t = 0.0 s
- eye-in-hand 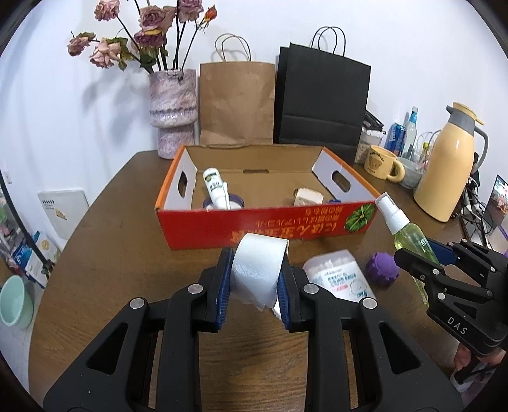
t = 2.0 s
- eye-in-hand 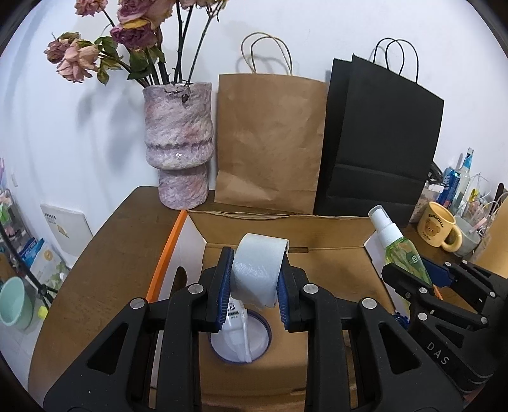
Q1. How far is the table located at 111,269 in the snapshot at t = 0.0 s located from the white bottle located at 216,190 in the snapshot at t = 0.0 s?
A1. 19.8 cm

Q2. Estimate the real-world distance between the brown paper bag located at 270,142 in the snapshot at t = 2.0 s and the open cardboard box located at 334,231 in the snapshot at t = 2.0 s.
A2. 18.7 cm

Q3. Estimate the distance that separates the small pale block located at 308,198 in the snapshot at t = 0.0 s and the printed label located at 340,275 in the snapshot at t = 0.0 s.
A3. 14.5 cm

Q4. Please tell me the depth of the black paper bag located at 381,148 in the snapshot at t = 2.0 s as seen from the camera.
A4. 29.0 cm

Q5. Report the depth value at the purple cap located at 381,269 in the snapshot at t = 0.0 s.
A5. 21.0 cm

